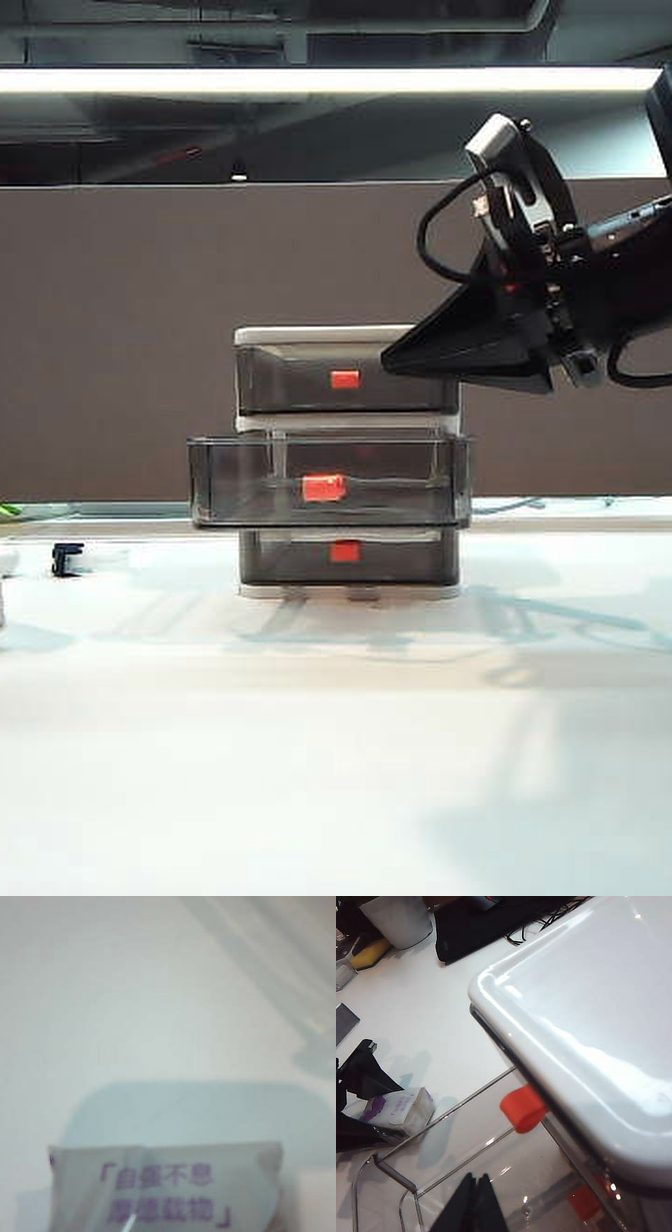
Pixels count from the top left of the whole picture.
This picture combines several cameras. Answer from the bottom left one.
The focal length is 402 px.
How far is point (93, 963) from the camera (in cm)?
14.8
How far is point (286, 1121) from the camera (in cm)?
12.8
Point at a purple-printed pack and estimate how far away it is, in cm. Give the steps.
Location: (163, 1200)
Endpoints: (52, 1212), (277, 1212)
Size in the image = 277 - 52 = 225 px
Actual size ≈ 4.6 cm
Distance from the camera = focal length × actual size / size in the image = 402 × 4.6 / 225 = 8.2 cm
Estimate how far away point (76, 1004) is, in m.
0.14
